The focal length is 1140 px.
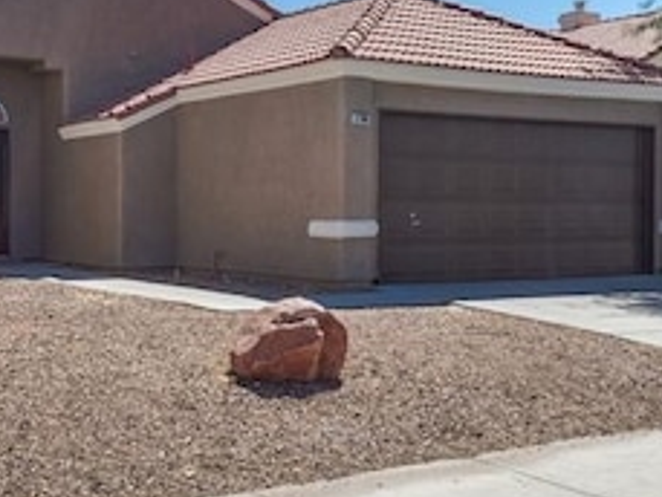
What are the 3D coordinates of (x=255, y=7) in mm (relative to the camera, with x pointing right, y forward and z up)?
(-1500, 22593, 4817)

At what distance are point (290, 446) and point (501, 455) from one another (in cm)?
142

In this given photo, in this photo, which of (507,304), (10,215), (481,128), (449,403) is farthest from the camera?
(10,215)

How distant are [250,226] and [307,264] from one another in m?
1.67

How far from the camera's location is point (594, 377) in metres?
10.6

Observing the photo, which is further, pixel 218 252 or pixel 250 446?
pixel 218 252

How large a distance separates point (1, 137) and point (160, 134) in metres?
3.67

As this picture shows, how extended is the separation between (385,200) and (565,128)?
364 centimetres

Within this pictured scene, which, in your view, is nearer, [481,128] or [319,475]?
[319,475]

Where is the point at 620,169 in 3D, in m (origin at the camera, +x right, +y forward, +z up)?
(4.58, 19.23, 1.31)

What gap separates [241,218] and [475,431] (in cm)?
994

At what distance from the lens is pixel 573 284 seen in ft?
58.2

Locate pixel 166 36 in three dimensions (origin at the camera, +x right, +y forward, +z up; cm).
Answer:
(-317, 2170, 411)

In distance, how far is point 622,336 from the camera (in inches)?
502

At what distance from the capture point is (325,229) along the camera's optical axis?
1604 cm

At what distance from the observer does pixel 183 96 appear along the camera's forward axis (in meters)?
19.3

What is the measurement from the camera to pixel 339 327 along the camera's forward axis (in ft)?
31.1

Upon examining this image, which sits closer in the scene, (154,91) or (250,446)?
(250,446)

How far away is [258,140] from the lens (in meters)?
17.6

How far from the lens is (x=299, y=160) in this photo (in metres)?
16.7

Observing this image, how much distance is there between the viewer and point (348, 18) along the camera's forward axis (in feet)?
61.4

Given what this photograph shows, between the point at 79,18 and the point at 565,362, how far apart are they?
12.9 metres

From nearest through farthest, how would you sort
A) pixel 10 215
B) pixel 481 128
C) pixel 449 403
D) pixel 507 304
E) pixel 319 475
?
pixel 319 475 → pixel 449 403 → pixel 507 304 → pixel 481 128 → pixel 10 215
